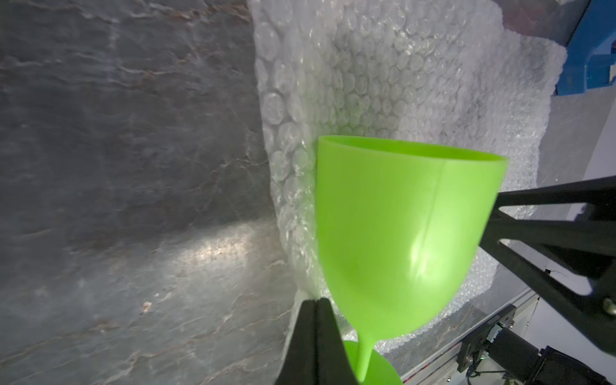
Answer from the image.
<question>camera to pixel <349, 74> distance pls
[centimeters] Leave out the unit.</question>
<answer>12</answer>
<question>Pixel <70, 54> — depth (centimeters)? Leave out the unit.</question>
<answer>8</answer>
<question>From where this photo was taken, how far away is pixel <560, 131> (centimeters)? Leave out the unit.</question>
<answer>32</answer>
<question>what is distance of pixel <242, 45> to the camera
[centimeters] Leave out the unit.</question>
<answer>10</answer>
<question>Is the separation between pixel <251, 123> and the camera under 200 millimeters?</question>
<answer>yes</answer>
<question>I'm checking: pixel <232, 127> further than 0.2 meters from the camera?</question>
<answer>no</answer>
